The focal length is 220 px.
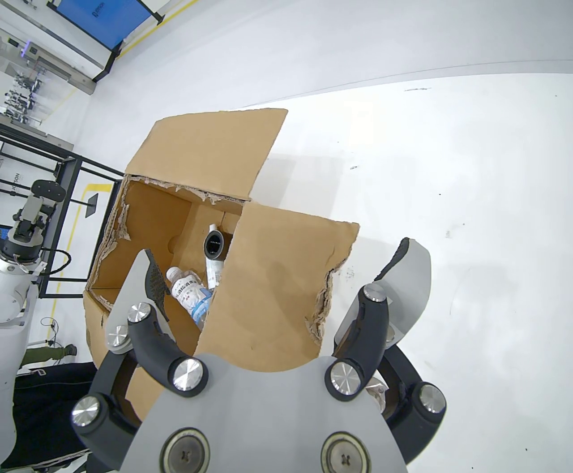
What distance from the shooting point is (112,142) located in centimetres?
254.2

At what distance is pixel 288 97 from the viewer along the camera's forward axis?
129.9 centimetres

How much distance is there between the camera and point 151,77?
2.366 m

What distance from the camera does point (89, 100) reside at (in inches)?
137.39

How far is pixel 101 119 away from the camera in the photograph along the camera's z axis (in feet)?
9.614

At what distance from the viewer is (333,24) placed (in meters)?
1.217

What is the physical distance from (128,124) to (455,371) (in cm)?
315.4

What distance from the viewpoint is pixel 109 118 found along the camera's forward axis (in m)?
2.771

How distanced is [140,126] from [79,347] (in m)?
2.235

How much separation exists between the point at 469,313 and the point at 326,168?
0.278 meters

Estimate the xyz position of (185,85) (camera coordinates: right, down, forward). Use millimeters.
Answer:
(-778, -1370, 1956)

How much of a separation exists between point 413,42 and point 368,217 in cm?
124.7

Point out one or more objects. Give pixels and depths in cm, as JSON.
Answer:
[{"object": "box", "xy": [207, 148], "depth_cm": 31.1}]

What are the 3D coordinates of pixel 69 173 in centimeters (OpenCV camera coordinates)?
(-104.0, -31.6, 110.7)

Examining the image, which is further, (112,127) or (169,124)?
(112,127)

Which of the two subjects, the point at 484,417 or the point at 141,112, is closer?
the point at 484,417

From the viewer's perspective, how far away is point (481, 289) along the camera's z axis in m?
0.229
